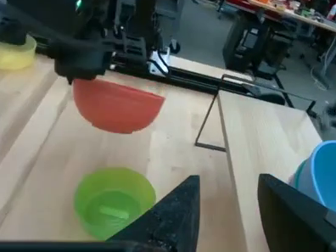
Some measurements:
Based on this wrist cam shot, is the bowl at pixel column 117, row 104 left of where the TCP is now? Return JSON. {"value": true}
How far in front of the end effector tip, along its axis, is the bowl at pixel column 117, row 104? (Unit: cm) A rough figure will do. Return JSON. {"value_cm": 29}
